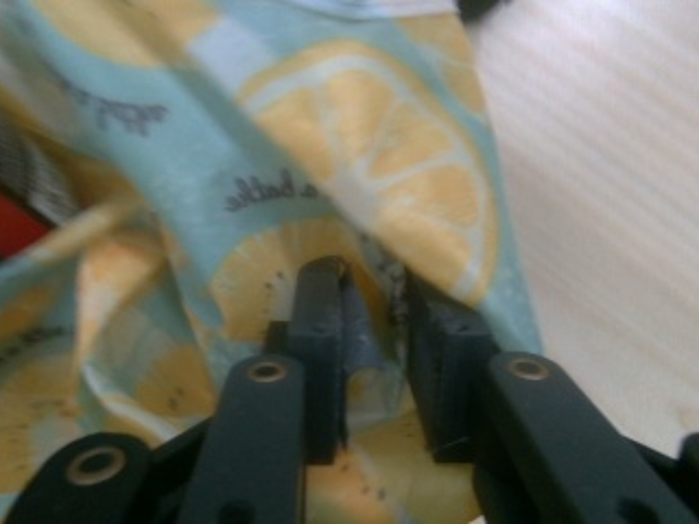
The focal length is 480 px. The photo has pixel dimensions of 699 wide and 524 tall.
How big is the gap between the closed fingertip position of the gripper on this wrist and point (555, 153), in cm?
10.7

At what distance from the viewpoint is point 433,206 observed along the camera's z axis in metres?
0.09

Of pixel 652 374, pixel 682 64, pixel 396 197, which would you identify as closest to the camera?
pixel 396 197

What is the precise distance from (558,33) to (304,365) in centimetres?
17.9

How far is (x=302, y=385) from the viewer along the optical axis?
0.07 m

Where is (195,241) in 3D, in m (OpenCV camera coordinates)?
(-0.029, -0.004, 0.088)

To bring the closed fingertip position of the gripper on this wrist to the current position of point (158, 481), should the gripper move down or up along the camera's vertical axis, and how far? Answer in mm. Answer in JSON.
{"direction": "down", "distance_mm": 22}

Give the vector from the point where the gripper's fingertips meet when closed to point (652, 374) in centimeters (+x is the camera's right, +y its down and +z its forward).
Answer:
(9.5, 3.0, 4.6)

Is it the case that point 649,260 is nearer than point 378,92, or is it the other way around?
point 378,92

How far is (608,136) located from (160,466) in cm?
18.5

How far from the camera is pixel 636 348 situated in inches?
6.30

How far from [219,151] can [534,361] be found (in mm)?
65

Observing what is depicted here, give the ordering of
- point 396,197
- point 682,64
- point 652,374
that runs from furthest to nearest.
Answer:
point 682,64 > point 652,374 > point 396,197

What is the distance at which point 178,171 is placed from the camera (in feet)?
0.29

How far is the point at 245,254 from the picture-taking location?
0.09 m

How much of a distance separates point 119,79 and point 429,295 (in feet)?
0.23

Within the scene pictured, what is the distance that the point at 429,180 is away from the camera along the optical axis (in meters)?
0.09

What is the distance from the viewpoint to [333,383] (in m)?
0.07

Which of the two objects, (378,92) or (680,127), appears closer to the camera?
(378,92)

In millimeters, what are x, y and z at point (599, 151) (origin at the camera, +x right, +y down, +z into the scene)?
(92, -41, 178)

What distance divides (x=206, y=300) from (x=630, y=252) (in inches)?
5.86

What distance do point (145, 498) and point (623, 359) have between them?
15.3 cm

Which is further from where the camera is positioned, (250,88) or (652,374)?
(652,374)

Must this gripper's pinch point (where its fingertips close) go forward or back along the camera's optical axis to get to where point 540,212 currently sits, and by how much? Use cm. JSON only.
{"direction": "forward", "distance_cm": 5.7}

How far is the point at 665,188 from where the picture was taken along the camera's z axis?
0.18 m

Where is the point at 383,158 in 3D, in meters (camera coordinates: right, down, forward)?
(0.006, -0.019, 0.088)

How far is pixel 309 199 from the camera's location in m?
0.09
